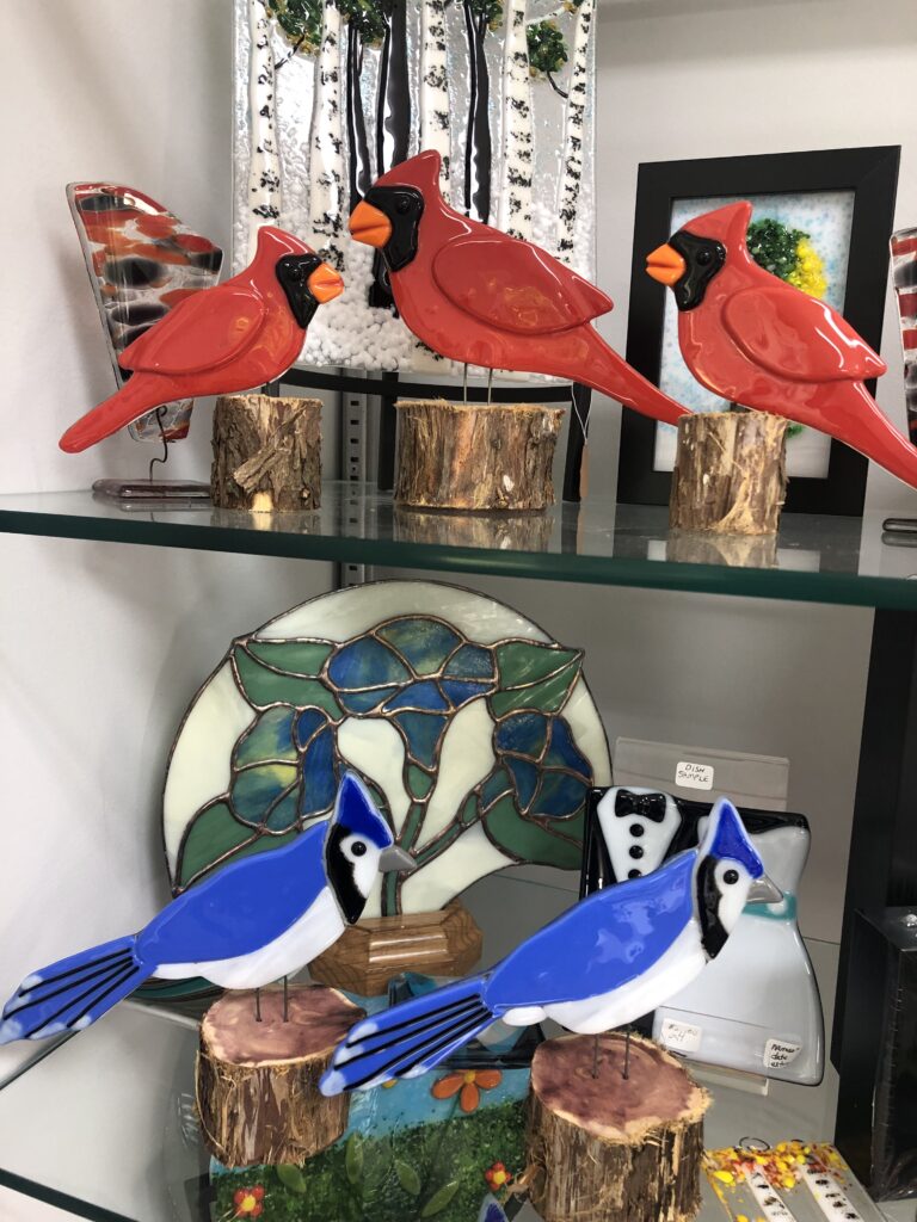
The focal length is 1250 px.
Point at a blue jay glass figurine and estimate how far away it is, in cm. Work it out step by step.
Pixel: (578, 963)
Opposite edges: (321, 1087), (762, 871)
Size in the image = sqrt((762 - 321)**2 + (1087 - 871)**2) = 491 px
Actual size ~ 21.3 cm
Depth = focal length * actual size / size in the image = 1250 * 21.3 / 491 = 54.2 cm
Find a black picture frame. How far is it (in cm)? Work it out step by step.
Pixel: (856, 298)
Opposite edges: (665, 504), (805, 155)
Size in the image = sqrt((805 - 665)**2 + (504 - 155)**2) = 376 px
Actual size ~ 21.1 cm
Depth = focal length * actual size / size in the image = 1250 * 21.1 / 376 = 70.1 cm
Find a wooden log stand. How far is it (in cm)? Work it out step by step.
Pixel: (270, 1075)
Opposite edges: (242, 1166), (299, 985)
Size in the image = sqrt((299 - 242)**2 + (1166 - 985)**2) = 190 px
Actual size ~ 8.8 cm
Depth = focal length * actual size / size in the image = 1250 * 8.8 / 190 = 57.9 cm
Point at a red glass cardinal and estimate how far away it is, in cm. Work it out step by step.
Pixel: (492, 291)
Opposite edges: (364, 198), (672, 423)
Size in the image = sqrt((672 - 364)**2 + (423 - 198)**2) = 381 px
Actual size ~ 18.4 cm
Depth = focal length * actual size / size in the image = 1250 * 18.4 / 381 = 60.4 cm
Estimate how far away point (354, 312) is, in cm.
70.0
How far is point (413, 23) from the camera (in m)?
0.690
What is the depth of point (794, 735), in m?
0.782
